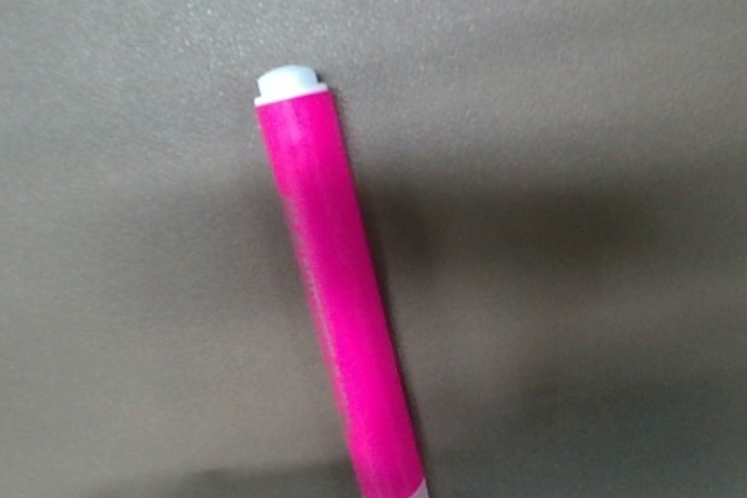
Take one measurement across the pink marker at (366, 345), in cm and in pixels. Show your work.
Actual size: about 1.5 cm
Endpoints: (324, 357), (390, 339)
Size in pixels = sqrt((390 - 324)^2 + (357 - 339)^2) = 68 px
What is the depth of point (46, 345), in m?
0.155
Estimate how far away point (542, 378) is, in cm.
16.1
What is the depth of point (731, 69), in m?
0.141
